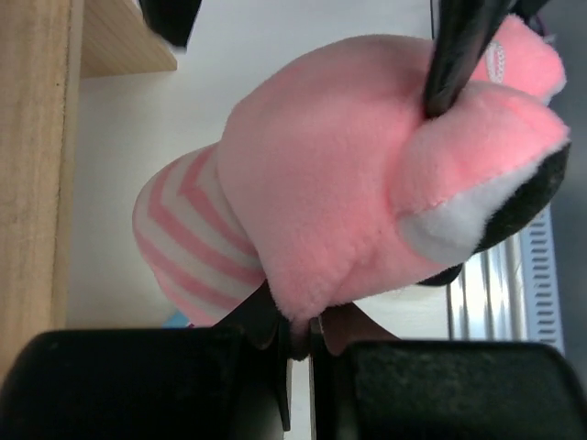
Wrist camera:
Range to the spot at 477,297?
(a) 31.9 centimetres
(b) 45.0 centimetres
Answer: b
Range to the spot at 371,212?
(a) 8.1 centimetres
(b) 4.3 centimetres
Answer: a
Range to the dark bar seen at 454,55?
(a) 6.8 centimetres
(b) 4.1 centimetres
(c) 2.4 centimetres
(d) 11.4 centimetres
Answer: a
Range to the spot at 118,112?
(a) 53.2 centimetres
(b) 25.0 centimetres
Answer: a
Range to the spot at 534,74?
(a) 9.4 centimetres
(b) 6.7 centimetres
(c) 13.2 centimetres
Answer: a
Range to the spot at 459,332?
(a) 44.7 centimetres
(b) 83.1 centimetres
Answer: a
